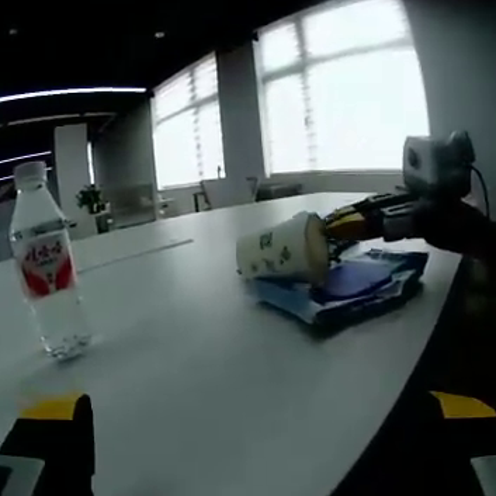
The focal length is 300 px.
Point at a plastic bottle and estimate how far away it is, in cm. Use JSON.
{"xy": [40, 239], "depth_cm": 19.1}
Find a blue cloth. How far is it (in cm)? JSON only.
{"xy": [371, 283], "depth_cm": 31.8}
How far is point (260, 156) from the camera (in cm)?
312.5
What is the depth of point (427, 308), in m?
0.268
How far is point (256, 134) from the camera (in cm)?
307.3
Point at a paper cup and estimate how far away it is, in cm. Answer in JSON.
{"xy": [290, 250], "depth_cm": 28.5}
